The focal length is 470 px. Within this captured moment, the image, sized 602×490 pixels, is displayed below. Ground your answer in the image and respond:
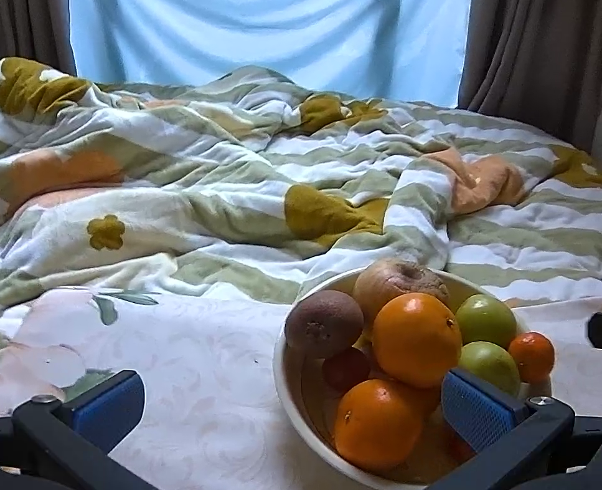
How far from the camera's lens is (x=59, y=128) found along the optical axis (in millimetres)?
860

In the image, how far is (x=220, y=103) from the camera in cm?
109.1

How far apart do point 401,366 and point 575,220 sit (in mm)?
762

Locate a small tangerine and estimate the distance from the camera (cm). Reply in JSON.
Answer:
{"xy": [531, 355], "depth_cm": 28.2}

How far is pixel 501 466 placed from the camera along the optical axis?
0.227 feet

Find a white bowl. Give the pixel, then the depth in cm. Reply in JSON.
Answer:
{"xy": [292, 406], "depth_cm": 27.3}

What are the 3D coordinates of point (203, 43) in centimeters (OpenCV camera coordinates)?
(-31.5, -66.5, 140.3)

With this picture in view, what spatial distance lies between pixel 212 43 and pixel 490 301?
135.8 centimetres

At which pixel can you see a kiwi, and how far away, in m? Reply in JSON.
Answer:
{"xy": [324, 323], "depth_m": 0.288}

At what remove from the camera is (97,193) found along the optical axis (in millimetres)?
765

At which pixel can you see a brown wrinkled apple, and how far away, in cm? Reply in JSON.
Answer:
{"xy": [401, 281], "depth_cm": 31.7}

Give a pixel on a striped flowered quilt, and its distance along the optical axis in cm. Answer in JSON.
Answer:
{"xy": [192, 181], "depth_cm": 84.8}

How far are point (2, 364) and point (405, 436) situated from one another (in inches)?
12.27

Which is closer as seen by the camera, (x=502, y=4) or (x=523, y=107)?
(x=502, y=4)

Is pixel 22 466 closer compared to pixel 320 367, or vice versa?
pixel 22 466

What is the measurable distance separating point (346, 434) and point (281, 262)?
0.475 meters

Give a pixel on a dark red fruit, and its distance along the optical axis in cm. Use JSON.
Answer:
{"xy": [345, 367], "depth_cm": 30.7}

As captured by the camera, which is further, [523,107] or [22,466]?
[523,107]

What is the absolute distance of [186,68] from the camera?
1451mm

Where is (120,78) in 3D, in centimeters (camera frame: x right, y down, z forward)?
(-62.7, -59.0, 146.7)

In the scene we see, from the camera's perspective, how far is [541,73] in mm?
1232

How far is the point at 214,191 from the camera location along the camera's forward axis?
79.2cm

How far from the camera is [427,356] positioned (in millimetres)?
253
